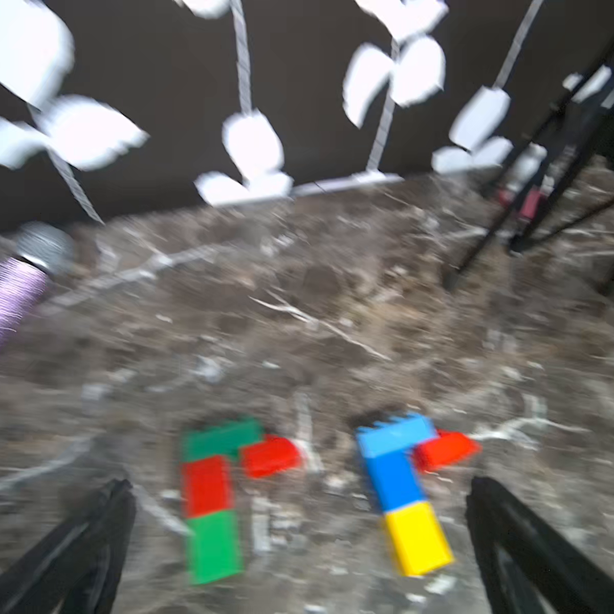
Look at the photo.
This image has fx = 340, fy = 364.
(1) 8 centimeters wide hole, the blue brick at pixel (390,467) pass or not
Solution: yes
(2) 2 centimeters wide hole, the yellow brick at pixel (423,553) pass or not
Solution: no
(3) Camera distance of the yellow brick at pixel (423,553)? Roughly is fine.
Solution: 25 centimeters
